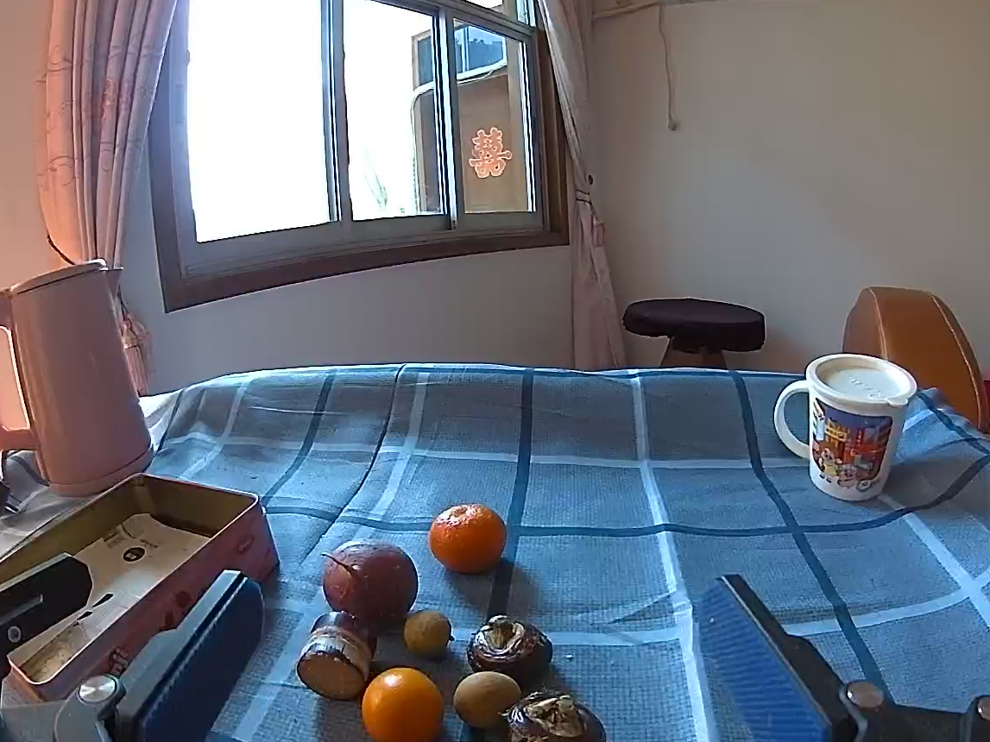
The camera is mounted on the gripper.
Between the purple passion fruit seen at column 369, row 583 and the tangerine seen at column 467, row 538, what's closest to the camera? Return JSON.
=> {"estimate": "purple passion fruit"}
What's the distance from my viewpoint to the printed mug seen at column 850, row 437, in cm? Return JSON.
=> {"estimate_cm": 33.3}
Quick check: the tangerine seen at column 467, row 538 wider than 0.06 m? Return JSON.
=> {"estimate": false}
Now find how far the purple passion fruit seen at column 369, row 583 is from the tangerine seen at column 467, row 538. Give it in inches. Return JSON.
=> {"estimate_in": 2.9}
